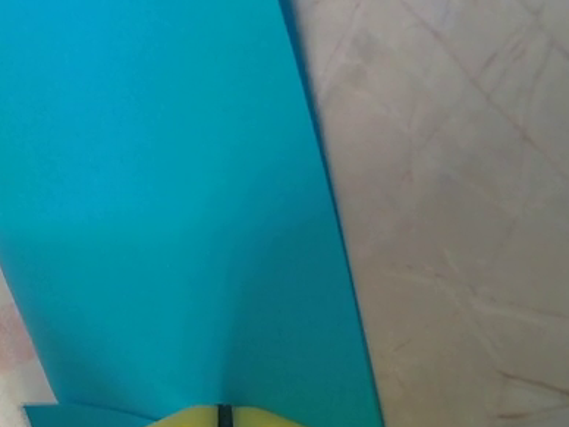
Tell me how far into the scene the sheet at (125, 132) sits, measured from the camera.
[A] 0.044 m [B] 0.087 m

[B] 0.087 m

The spot at (182, 288) further away than the spot at (263, 12)?
[A] Yes [B] No

[A] Yes

Check whether the distance from the camera to the spot at (186, 420) exceeds 0.16 m.
[A] No [B] Yes

[A] No

What is the distance between the camera and the spot at (291, 77)?
[A] 0.064 m [B] 0.125 m [C] 0.488 m [D] 0.247 m

[A] 0.064 m

Give the 3D distance separating the spot at (282, 198) and the spot at (285, 176).

0.003 m

Camera-to-spot at (285, 176) range?
[A] 0.069 m [B] 0.134 m [C] 0.259 m [D] 0.036 m

[A] 0.069 m

Depth estimate for the spot at (282, 198), please.
[A] 0.071 m [B] 0.047 m [C] 0.031 m [D] 0.021 m

[A] 0.071 m

Can you tell how far the spot at (269, 423) is from the camera?
[A] 0.082 m [B] 0.026 m [C] 0.038 m [D] 0.056 m

[A] 0.082 m

